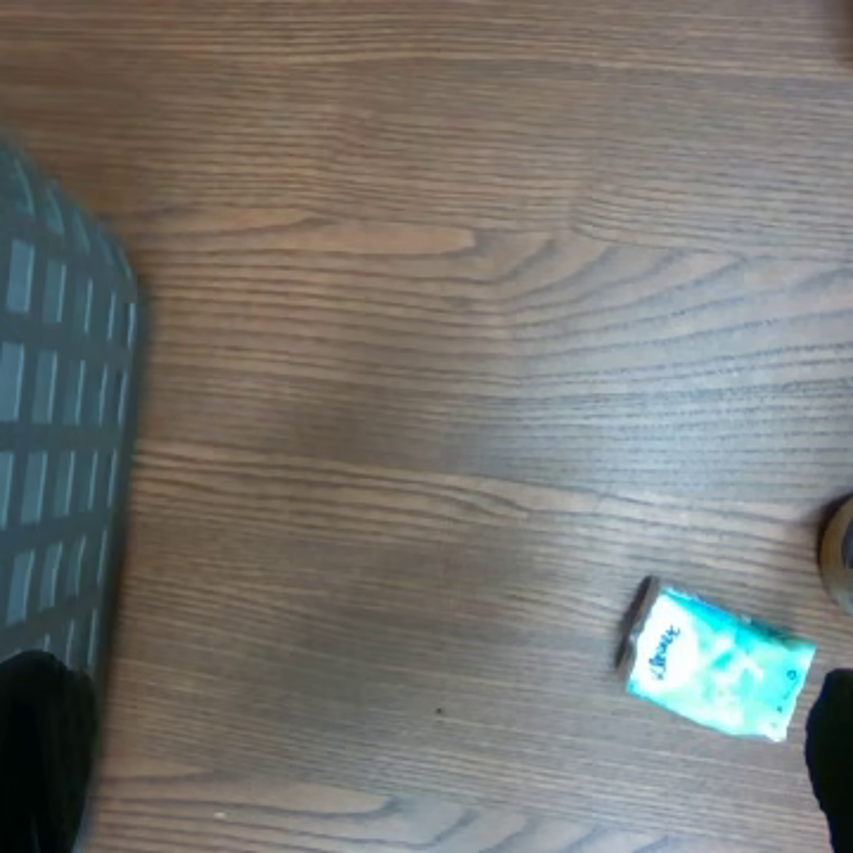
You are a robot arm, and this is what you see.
Measured end to end, the teal packet is approximately 7.7 cm.
Measured from the camera, the teal packet is 34.3 cm away.
The real-world width of the teal packet is close to 5.0 cm.
